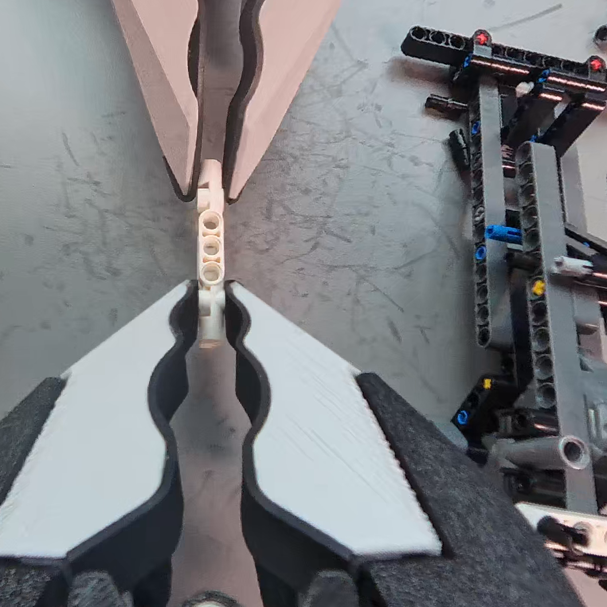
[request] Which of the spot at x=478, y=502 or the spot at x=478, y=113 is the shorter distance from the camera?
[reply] The spot at x=478, y=502
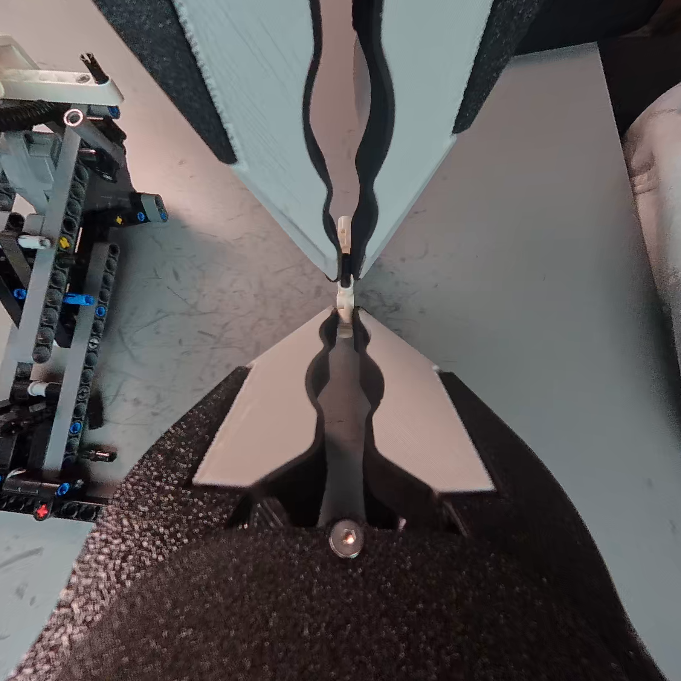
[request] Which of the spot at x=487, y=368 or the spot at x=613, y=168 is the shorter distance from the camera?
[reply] The spot at x=487, y=368
